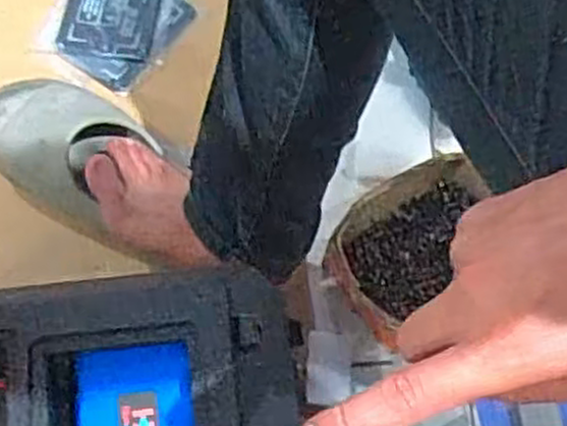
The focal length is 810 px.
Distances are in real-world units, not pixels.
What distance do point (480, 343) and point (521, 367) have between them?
1.7 cm

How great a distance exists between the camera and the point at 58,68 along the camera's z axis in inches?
36.42

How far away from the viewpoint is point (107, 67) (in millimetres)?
921

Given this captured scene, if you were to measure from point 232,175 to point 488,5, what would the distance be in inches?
10.91

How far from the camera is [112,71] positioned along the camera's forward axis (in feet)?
3.021

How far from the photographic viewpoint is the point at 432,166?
2.710 ft

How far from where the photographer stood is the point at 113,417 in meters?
0.490

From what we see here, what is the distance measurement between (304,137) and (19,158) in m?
0.338

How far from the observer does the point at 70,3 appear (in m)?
0.955

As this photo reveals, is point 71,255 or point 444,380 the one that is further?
point 71,255

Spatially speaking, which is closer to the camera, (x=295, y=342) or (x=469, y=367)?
(x=469, y=367)

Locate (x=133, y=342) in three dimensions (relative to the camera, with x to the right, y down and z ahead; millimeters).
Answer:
(-92, 80, 491)

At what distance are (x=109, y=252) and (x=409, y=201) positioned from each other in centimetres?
31.7

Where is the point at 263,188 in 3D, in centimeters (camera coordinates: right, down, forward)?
(-1.7, -2.0, 67.1)

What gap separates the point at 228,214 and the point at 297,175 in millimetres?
67

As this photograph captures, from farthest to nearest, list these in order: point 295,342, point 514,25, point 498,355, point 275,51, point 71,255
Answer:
point 71,255
point 295,342
point 275,51
point 514,25
point 498,355

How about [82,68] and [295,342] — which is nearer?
[295,342]

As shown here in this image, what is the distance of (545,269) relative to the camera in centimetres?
29.4

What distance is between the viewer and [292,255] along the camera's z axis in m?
0.721

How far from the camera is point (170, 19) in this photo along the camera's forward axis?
37.40 inches

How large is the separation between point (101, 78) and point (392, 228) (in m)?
0.368

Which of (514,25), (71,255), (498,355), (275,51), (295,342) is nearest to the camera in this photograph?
(498,355)

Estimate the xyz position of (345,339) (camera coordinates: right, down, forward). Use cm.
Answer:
(6.3, 12.9, 81.1)
